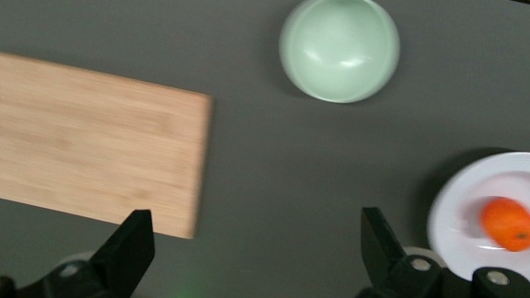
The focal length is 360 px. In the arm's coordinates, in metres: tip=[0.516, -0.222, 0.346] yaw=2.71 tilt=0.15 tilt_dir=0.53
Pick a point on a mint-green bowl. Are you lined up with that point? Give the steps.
Mint-green bowl: at (339, 46)
Where the gripper would land: (294, 89)
Error right in the picture ≈ 0.061 m
Error up in the picture ≈ 0.060 m
Picture right, in the arm's axes = (cos(yaw), sin(yaw)) = (cos(2.71), sin(2.71)) = (-0.908, 0.418)
Picture up, in the arm's axes = (-sin(yaw), cos(yaw)) = (-0.418, -0.908)
Move = error right · picture right + error up · picture up = 0.061 · (-0.908, 0.418) + 0.060 · (-0.418, -0.908) = (-0.080, -0.029) m
New position = tip + move = (0.516, -0.222) + (-0.080, -0.029) = (0.436, -0.251) m
Distance to move = √((-0.080)² + (-0.029)²) = 0.085 m
Lined up (within 0.02 m)? 0.085 ≥ 0.02, so no
